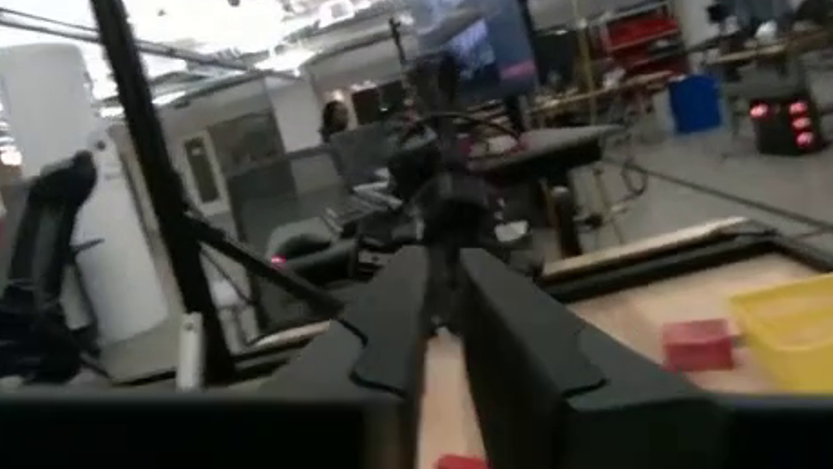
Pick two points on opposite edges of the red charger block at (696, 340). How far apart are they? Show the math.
Actual size ≈ 4.5 cm
Edges: (695, 320), (700, 371)
Size in the image = √((700 - 695)² + (371 - 320)²) = 51 px
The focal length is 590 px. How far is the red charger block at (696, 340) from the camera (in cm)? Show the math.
Depth = focal length · actual size / size in the image = 590 · 4.5 / 51 = 52.1 cm
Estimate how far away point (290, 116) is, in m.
4.998
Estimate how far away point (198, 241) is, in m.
0.788
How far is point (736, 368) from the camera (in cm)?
50.3
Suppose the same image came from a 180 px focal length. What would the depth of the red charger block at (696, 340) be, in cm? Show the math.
Depth = focal length · actual size / size in the image = 180 · 4.5 / 51 = 15.9 cm
